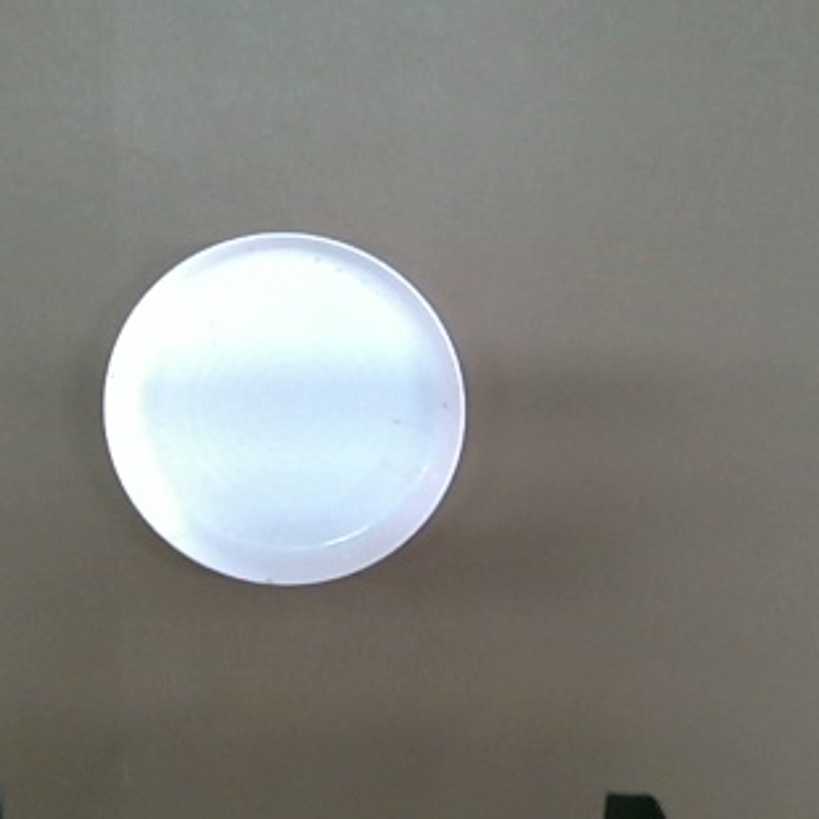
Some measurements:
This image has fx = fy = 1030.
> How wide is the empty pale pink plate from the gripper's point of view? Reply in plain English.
I'd say 0.187 meters.
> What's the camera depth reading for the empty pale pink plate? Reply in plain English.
The empty pale pink plate sits about 0.540 meters away.
